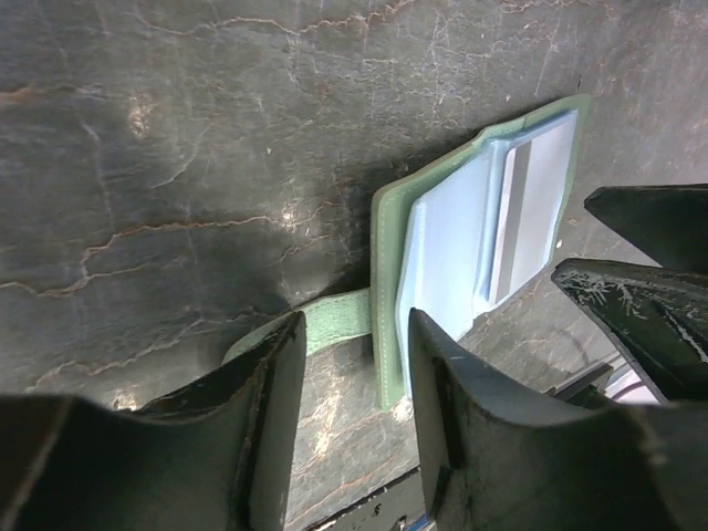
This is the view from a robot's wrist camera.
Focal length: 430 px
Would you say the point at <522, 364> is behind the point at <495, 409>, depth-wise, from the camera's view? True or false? True.
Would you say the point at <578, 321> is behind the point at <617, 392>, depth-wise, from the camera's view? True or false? False.
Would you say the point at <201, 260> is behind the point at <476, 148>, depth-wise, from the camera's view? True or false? False.
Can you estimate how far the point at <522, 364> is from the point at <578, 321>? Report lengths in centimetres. Just about 9.4 cm.
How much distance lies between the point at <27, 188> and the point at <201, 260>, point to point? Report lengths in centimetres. It's about 4.3 cm.
